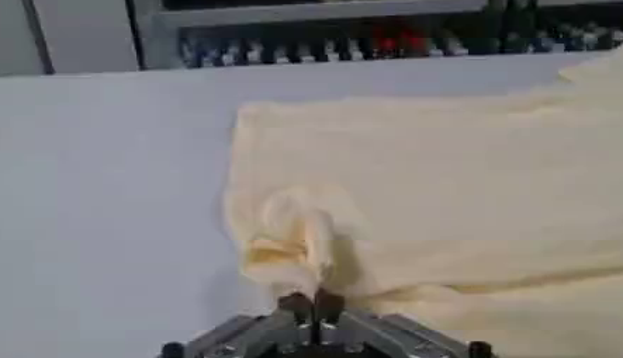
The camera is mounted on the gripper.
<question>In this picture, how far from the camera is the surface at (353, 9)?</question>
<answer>Estimated at 1238 millimetres.</answer>
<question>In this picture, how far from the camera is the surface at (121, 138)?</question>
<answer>Estimated at 371 millimetres.</answer>
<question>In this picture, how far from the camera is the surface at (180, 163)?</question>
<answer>Estimated at 335 millimetres.</answer>
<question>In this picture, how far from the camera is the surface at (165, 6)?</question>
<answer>Estimated at 1234 millimetres.</answer>
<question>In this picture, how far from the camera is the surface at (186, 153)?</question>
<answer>Estimated at 347 millimetres.</answer>
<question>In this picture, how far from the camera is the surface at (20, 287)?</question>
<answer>Estimated at 228 millimetres.</answer>
